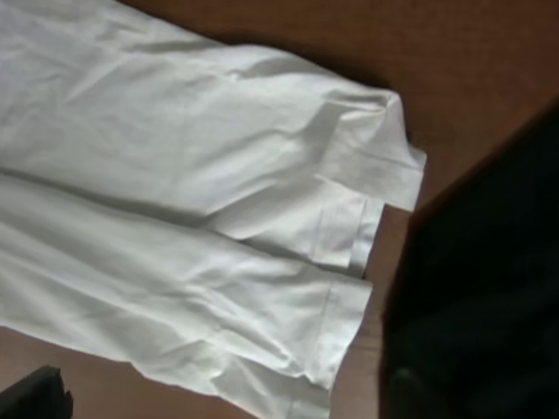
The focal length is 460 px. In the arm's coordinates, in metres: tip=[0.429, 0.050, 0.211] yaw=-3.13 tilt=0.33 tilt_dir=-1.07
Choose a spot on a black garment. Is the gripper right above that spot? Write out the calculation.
Black garment: pixel (530, 380)
Where the gripper would land: (277, 232)
Gap right in the image ≈ 0.158 m
Gap up in the image ≈ -0.085 m
Image right, in the arm's axes = (cos(yaw), sin(yaw)) = (cos(-3.13), sin(-3.13)) = (-1.000, -0.012)
Image up, in the arm's axes = (-sin(yaw), cos(yaw)) = (0.012, -1.000)
Move = gap right · image right + gap up · image up = 0.158 · (-1.000, -0.012) + (-0.085) · (0.012, -1.000) = (-0.159, 0.083) m
Target = tip + move = (0.429, 0.050) + (-0.159, 0.083) = (0.270, 0.133) m
Distance to move = √((-0.159)² + 0.083²) = 0.179 m
Lined up (within 0.02 m)? 0.179 ≥ 0.02, so no
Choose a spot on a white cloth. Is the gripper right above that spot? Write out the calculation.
White cloth: pixel (90, 177)
Where the gripper would land: (277, 232)
Gap right in the image ≈ -0.134 m
Gap up in the image ≈ 0.035 m
Image right, in the arm's axes = (cos(yaw), sin(yaw)) = (cos(-3.13), sin(-3.13)) = (-1.000, -0.012)
Image up, in the arm's axes = (-sin(yaw), cos(yaw)) = (0.012, -1.000)
Move = gap right · image right + gap up · image up = -0.134 · (-1.000, -0.012) + 0.035 · (0.012, -1.000) = (0.134, -0.033) m
Target = tip + move = (0.429, 0.050) + (0.134, -0.033) = (0.563, 0.017) m
Distance to move = √(0.134² + (-0.033)²) = 0.138 m
Lined up (within 0.02 m)? 0.138 ≥ 0.02, so no
